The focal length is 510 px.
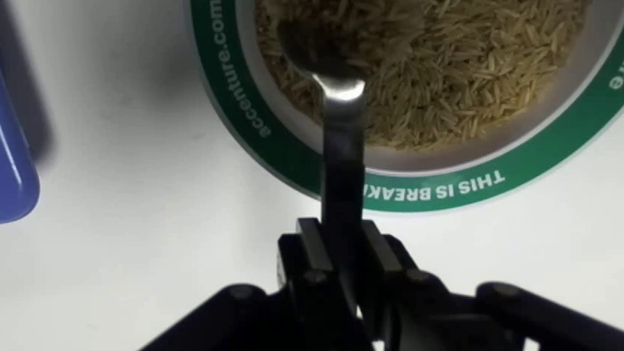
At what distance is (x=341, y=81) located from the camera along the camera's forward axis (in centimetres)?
15.3

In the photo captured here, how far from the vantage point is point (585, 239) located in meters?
0.279

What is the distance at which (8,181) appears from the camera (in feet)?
0.661

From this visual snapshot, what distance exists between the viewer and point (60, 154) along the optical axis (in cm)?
24.4

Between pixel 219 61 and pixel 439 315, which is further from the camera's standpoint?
pixel 219 61

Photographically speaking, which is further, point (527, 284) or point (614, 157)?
point (527, 284)

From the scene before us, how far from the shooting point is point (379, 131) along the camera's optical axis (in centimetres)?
21.3

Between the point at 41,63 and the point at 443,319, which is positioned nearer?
the point at 443,319

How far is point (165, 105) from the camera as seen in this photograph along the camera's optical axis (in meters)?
0.239

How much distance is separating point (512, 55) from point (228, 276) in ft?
0.565

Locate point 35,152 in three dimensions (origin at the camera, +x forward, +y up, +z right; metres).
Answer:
(0.243, 0.012, -0.139)

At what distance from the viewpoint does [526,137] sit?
0.674 feet

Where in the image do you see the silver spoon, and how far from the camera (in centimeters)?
(342, 102), 15.3 centimeters

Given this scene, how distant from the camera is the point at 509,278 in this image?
11.25 inches

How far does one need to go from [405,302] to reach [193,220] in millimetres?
165

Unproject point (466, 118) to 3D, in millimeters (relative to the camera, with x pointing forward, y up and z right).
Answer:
(211, 22, 59)

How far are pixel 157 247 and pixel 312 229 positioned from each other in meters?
0.142

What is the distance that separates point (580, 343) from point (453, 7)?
0.418 feet
